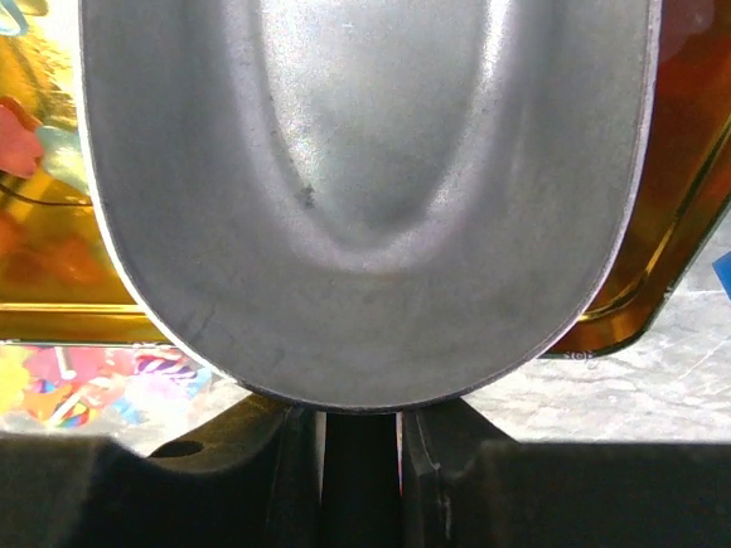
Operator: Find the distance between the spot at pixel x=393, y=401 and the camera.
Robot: It's roughly 9.5 centimetres from the lens.
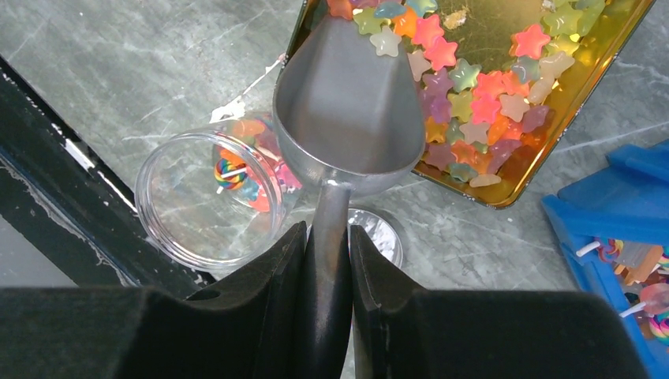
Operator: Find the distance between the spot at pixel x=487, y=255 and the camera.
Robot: It's roughly 29.1 centimetres from the lens.
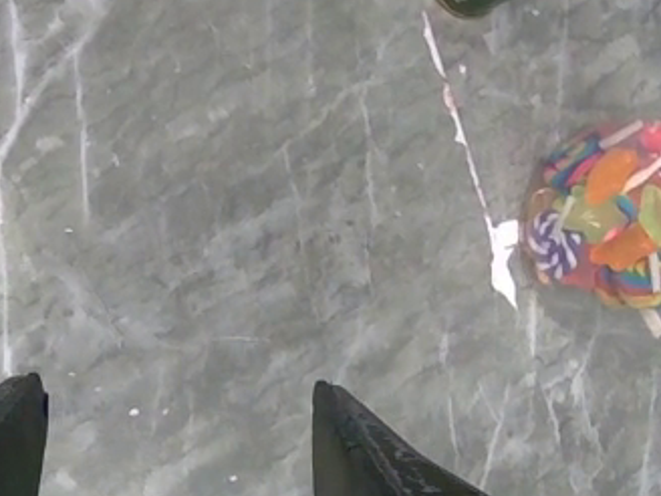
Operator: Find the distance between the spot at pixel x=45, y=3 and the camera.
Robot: It's roughly 29.1 centimetres from the lens.
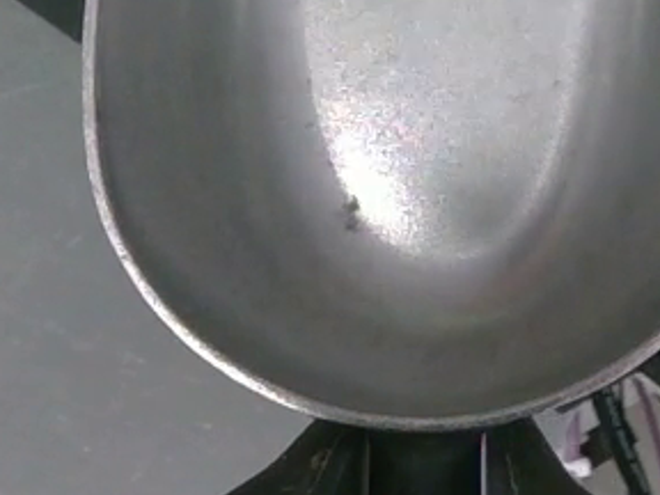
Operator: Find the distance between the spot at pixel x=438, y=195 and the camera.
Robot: It's roughly 14.8 centimetres from the lens.
